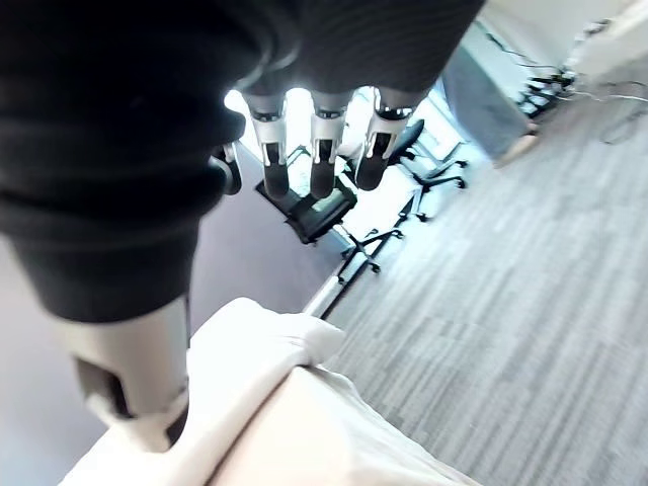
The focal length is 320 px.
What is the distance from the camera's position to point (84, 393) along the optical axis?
82mm

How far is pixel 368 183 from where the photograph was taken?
180 mm

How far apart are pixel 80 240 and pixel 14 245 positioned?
17mm

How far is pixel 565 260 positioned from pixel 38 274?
1.511 metres

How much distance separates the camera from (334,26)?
0.069m

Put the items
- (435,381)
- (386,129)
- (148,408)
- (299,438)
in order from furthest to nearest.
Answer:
(435,381)
(299,438)
(386,129)
(148,408)

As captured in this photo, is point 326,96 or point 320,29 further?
point 326,96

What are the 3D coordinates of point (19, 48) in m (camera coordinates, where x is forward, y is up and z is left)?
(0.043, 0.029, 0.041)

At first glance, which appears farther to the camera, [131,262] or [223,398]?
[223,398]

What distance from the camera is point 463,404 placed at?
1063 mm

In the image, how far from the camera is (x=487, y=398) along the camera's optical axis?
1.015m

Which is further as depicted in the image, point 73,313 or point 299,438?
point 299,438

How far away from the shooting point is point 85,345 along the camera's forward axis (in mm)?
71

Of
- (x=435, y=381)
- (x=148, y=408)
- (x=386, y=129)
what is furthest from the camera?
(x=435, y=381)

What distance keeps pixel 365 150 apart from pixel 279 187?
0.056 m

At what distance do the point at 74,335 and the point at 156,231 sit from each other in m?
0.033

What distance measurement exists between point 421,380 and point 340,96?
4.440 ft

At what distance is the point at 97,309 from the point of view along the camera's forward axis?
0.065 m

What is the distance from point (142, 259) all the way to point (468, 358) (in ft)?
4.360

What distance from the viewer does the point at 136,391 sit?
8.1 centimetres

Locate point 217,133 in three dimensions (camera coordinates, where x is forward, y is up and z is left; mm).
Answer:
(63, 25, 20)

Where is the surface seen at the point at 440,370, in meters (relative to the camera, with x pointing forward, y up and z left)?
(1.245, -0.427, -0.486)

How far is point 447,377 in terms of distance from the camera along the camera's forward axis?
1.197 m
